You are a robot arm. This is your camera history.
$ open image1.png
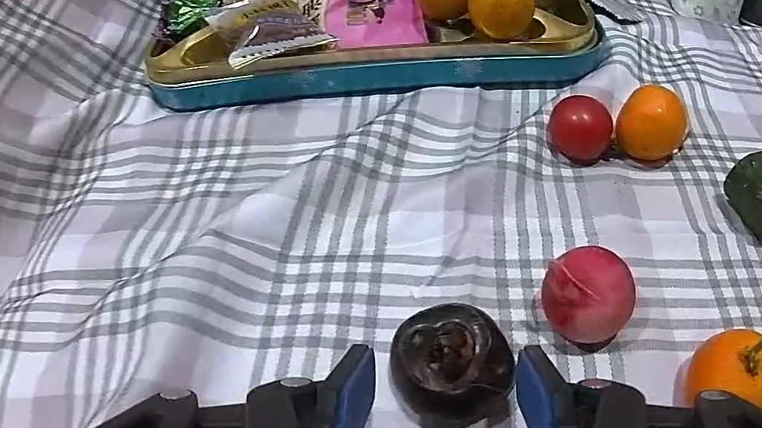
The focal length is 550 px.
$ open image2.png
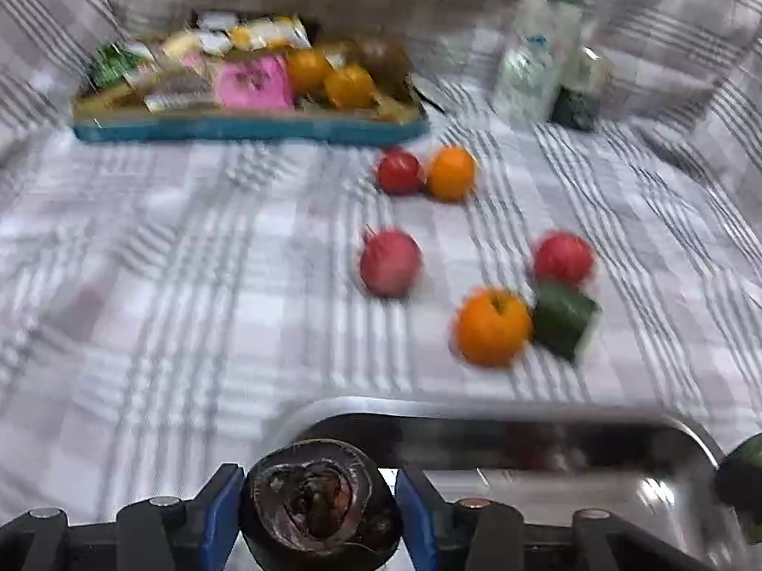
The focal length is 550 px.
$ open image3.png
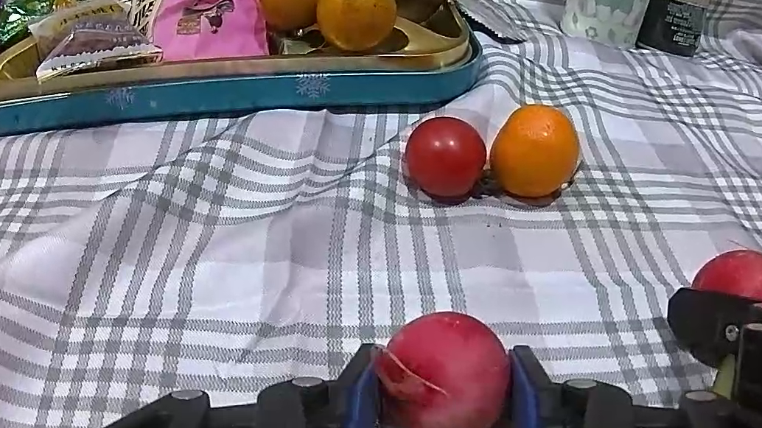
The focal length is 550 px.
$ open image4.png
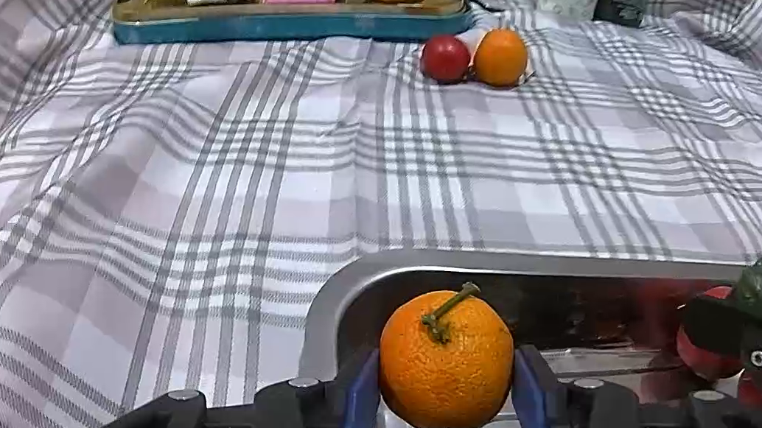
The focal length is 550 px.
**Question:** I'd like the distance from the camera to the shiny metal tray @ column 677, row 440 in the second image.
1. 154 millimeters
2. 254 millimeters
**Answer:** 2. 254 millimeters

